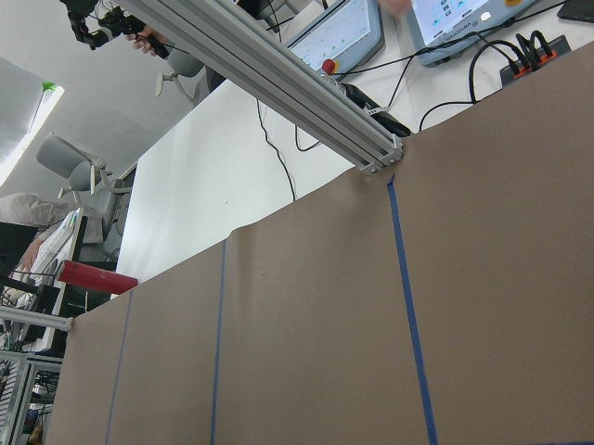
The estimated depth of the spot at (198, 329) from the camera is 84.4 centimetres.
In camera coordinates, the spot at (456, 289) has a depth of 49.3 centimetres.
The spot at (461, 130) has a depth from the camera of 56.0 centimetres.
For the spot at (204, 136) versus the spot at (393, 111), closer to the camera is the spot at (393, 111).
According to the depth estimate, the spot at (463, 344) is 46.6 centimetres from the camera.
